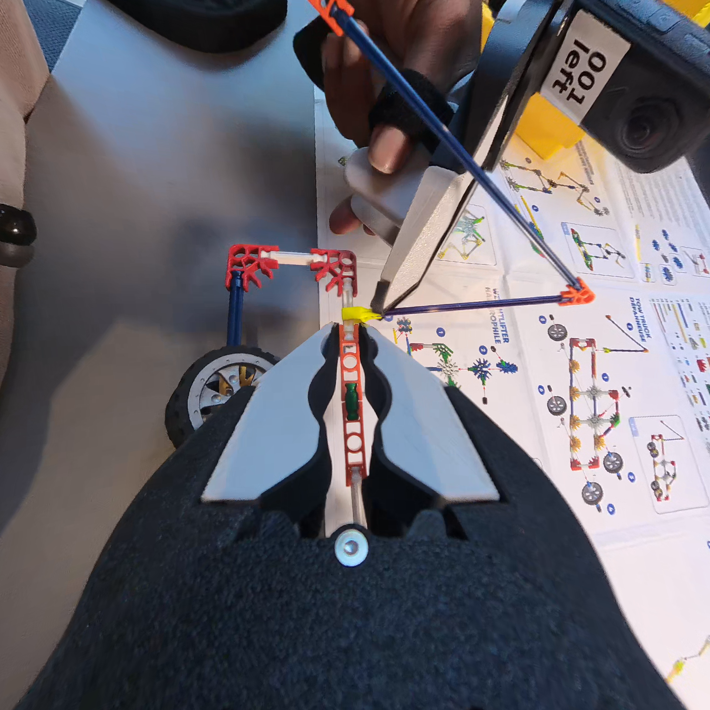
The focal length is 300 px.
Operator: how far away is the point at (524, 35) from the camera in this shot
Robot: roughly 0.109 meters
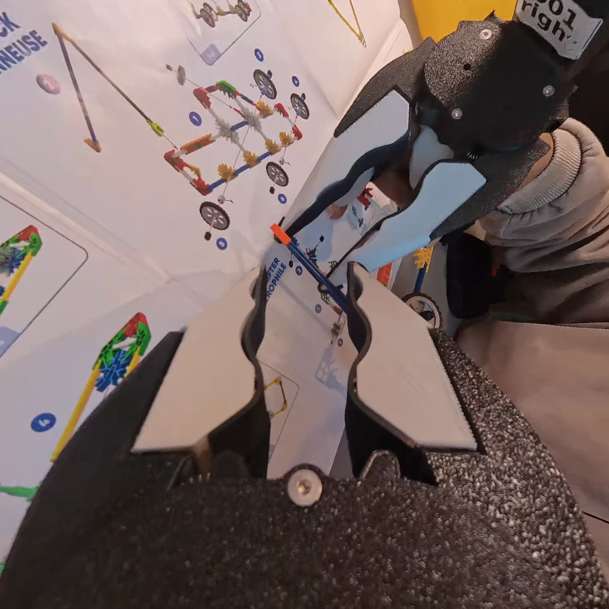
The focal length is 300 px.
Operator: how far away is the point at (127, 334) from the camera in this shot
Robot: roughly 0.135 meters
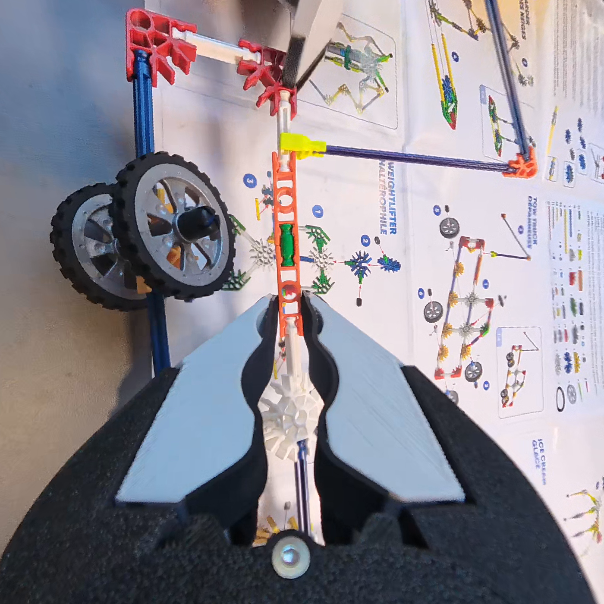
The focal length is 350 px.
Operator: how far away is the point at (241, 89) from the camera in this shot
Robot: roughly 0.173 meters
